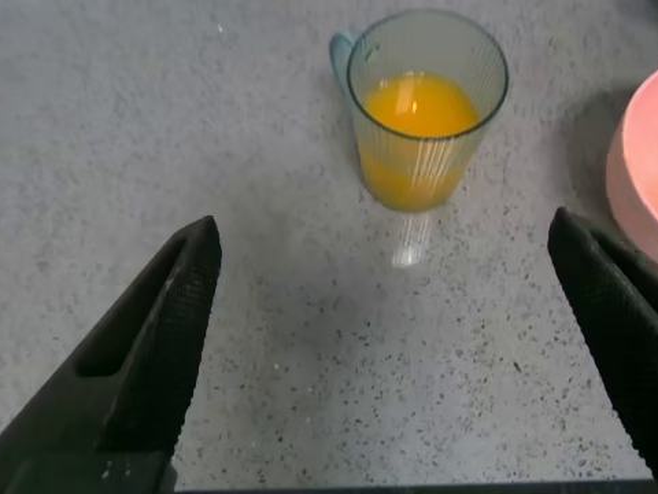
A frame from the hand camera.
closer to camera (pixel (437, 28) vs pixel (624, 26)):
pixel (437, 28)
camera depth of pixel (25, 445):
0.068 m
distance camera to pixel (254, 126):
0.353 m
